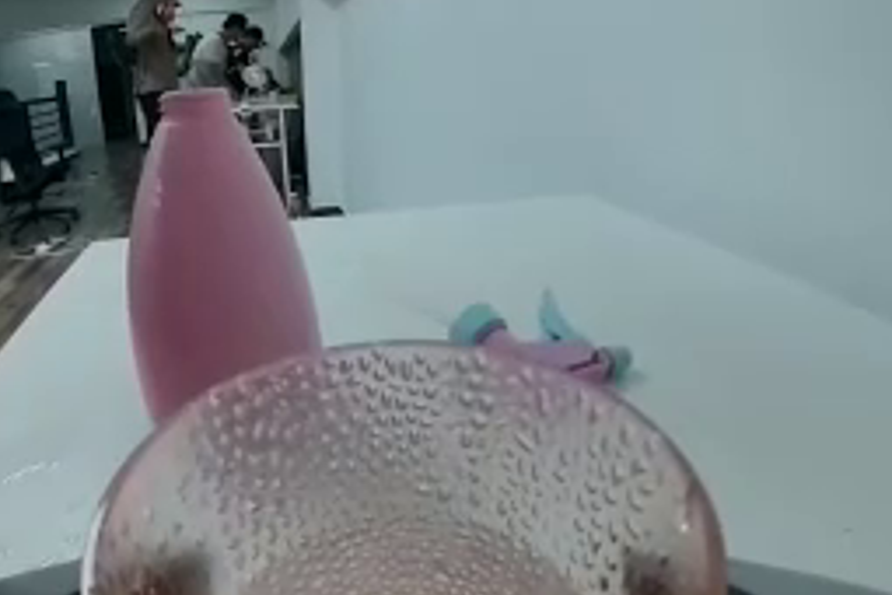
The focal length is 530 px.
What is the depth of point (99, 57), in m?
4.174
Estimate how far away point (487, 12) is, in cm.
102.6
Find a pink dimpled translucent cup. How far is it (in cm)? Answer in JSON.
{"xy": [407, 593], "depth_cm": 9.8}
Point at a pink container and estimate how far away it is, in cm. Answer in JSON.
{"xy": [215, 271], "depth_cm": 19.3}
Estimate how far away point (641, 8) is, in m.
0.588
